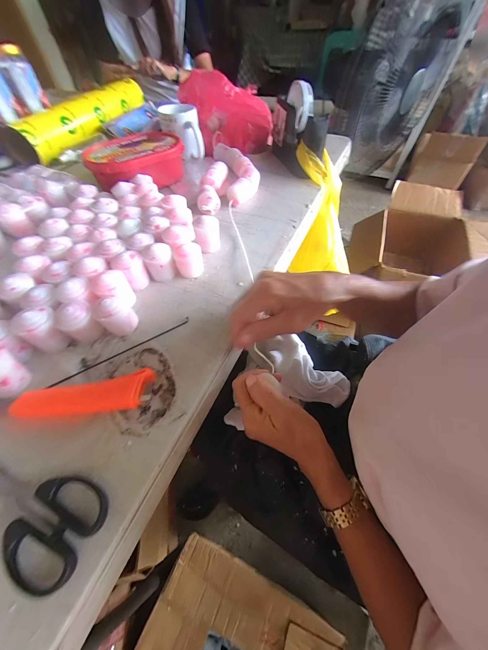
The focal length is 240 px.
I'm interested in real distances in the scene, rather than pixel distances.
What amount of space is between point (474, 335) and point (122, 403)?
296mm

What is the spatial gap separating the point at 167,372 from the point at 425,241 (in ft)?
4.09

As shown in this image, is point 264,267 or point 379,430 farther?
point 264,267

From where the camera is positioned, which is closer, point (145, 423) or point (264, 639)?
point (145, 423)

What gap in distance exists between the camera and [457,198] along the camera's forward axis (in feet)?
2.95

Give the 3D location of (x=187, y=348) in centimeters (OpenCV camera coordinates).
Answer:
(-6.6, 2.7, 28.5)

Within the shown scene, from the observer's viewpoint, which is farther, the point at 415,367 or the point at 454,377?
the point at 415,367

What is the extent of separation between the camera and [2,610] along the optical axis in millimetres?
166

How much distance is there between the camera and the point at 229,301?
323 mm

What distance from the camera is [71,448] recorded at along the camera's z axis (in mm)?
221

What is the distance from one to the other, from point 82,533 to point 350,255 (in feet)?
3.85

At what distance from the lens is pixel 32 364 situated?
0.897 ft

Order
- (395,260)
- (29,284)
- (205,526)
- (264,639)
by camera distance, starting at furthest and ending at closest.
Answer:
(395,260) → (205,526) → (264,639) → (29,284)

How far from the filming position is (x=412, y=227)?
1.01 metres

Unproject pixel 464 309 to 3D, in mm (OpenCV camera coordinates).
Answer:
(172, -12, 189)

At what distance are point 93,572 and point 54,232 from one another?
401 mm

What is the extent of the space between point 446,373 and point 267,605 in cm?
75.0

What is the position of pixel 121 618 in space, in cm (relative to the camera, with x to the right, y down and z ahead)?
(-22.6, 54.5, 45.0)

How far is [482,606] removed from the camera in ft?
0.40

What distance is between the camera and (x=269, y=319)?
0.781ft

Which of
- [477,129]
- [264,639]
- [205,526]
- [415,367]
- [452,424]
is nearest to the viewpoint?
[452,424]

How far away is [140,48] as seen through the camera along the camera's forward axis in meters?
1.35

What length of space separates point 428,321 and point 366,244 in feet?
3.19
